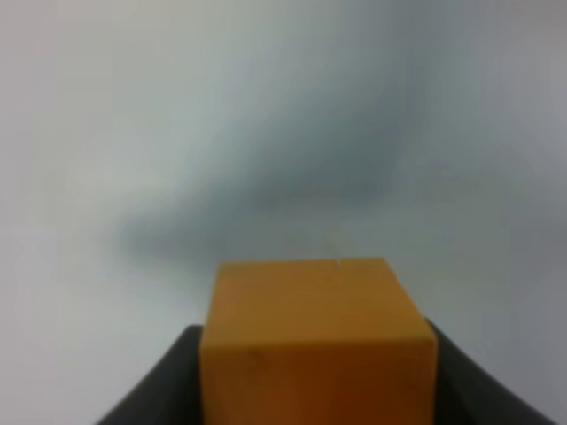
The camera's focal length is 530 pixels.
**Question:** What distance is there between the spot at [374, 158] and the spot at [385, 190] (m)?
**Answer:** 0.010 meters.

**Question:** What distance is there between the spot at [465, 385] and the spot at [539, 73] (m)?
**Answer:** 0.093 meters.

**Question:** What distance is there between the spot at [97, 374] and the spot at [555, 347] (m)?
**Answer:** 0.138 meters.

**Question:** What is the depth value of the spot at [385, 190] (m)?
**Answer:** 0.156 meters.

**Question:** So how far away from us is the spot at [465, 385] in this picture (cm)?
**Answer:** 10.5 centimeters.

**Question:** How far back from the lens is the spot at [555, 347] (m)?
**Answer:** 0.166 meters.

